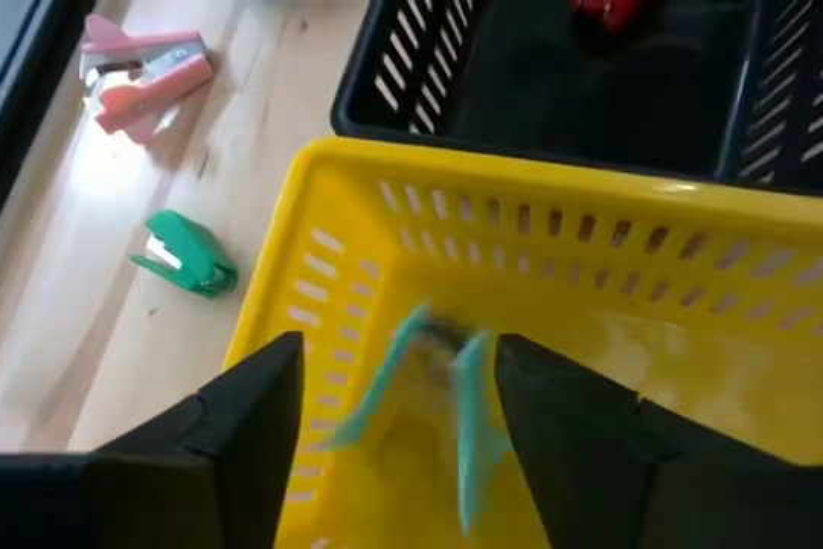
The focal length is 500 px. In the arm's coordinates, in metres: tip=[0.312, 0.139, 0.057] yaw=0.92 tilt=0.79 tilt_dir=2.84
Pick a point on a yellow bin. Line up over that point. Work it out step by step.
Yellow bin: pixel (665, 290)
Spot straight below the gripper: (449, 396)
Offset right in the image ~ 0.061 m
Offset up in the image ~ 0.021 m
Image right, in the arm's axes = (cos(yaw), sin(yaw)) = (cos(0.92), sin(0.92)) = (0.606, 0.796)
Image up, in the arm's axes = (-sin(yaw), cos(yaw)) = (-0.796, 0.606)
Move = offset right * image right + offset up * image up = 0.061 * (0.606, 0.796) + 0.021 * (-0.796, 0.606) = (0.020, 0.061) m
Target = tip + move = (0.312, 0.139) + (0.020, 0.061) = (0.332, 0.200) m
Length of the move = sqrt(0.020**2 + 0.061**2) = 0.064 m
Lined up to begin with (within 0.02 m)? 0.064 >= 0.02, so no
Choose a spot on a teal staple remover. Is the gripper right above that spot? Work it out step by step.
Teal staple remover: pixel (471, 418)
Spot straight below the gripper: (449, 396)
Offset right in the image ~ 0.007 m
Offset up in the image ~ -0.007 m
Image right, in the arm's axes = (cos(yaw), sin(yaw)) = (cos(0.92), sin(0.92)) = (0.606, 0.796)
Image up, in the arm's axes = (-sin(yaw), cos(yaw)) = (-0.796, 0.606)
Move = offset right * image right + offset up * image up = 0.007 * (0.606, 0.796) + (-0.007) * (-0.796, 0.606) = (0.010, 0.001) m
Target = tip + move = (0.312, 0.139) + (0.010, 0.001) = (0.322, 0.140) m
Length of the move = sqrt(0.010**2 + 0.001**2) = 0.010 m
Lined up (within 0.02 m)? 0.010 < 0.02, so yes
